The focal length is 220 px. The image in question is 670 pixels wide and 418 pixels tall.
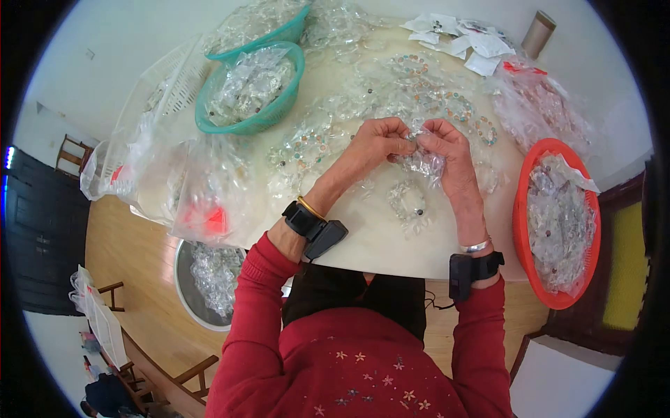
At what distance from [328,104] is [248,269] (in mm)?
325

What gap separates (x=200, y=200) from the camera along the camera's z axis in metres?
0.373

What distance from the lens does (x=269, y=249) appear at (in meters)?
0.289

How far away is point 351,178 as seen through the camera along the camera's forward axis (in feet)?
0.941

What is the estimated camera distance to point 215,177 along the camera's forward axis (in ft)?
1.218

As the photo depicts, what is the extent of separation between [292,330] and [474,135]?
0.513m

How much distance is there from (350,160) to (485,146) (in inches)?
10.83

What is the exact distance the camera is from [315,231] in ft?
1.025

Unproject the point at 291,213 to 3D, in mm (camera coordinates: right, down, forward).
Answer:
(-59, 8, 294)

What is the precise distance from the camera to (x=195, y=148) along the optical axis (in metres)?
0.321

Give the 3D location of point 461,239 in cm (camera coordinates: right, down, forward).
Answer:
(19.2, 4.8, 27.8)

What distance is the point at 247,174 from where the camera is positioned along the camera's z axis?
0.383 m

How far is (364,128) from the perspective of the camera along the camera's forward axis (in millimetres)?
273

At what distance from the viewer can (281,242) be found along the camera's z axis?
29.4 centimetres

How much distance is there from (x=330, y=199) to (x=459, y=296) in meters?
0.237

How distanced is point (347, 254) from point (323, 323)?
0.487ft

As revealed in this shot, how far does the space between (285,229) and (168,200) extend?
1.074 feet

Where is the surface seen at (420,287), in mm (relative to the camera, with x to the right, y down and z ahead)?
(240, 221, 530)
